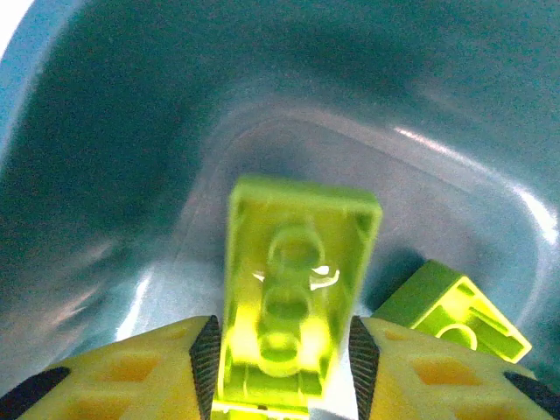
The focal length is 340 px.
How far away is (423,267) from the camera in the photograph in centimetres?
11.5

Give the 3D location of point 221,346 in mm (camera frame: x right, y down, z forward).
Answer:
(-16, 38, 94)

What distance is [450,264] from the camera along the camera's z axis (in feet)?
0.392

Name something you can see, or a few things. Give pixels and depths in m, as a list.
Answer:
- green brick [293,297]: 0.089 m

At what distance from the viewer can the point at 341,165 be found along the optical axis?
0.372ft

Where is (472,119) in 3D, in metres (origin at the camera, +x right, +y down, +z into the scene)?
(0.058, -0.027, 0.101)

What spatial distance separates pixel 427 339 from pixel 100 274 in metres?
0.086

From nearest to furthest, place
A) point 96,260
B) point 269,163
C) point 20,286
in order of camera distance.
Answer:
point 20,286 < point 96,260 < point 269,163

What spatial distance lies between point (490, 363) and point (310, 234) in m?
0.045

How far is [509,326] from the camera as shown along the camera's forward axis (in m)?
0.098

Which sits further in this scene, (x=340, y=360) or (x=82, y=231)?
(x=340, y=360)

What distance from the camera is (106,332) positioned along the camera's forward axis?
10.9cm

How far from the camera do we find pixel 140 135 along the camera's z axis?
0.081 metres

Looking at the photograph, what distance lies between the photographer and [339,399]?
0.403ft

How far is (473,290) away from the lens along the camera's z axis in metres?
0.097

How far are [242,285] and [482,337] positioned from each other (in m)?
0.075

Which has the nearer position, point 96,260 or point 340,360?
point 96,260

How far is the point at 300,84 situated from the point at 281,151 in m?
0.022
